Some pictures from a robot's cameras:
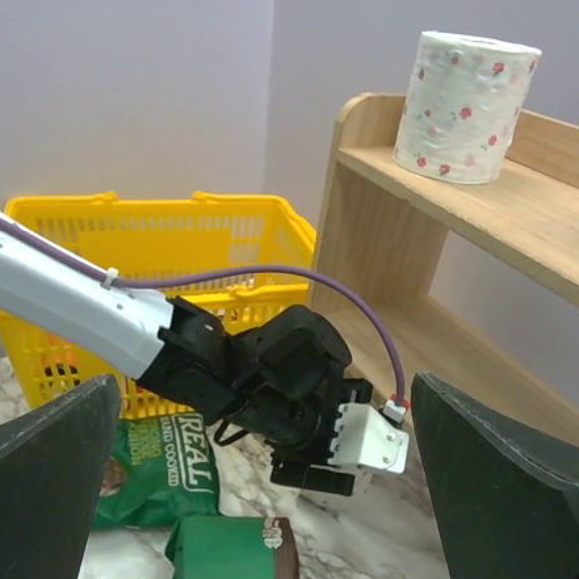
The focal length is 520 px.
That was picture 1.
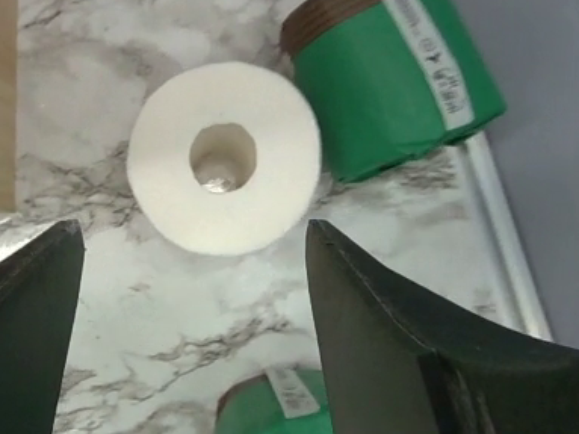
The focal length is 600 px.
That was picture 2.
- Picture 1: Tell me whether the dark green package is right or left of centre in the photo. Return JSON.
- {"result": "left"}
